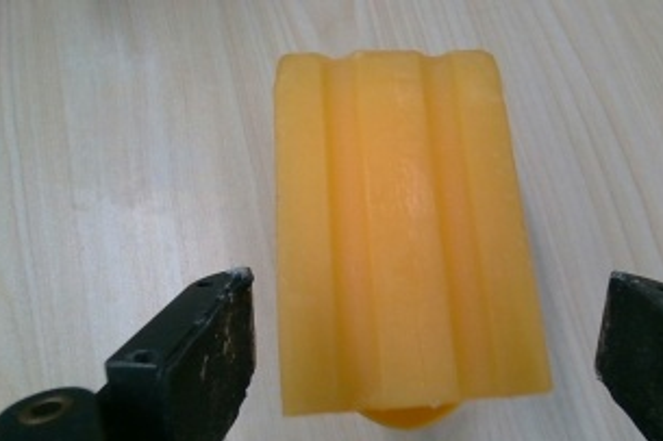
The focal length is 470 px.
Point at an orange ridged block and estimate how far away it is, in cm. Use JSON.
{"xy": [409, 329], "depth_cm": 12.4}
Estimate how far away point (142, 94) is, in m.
0.23
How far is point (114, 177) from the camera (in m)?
0.22
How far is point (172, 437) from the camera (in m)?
0.07
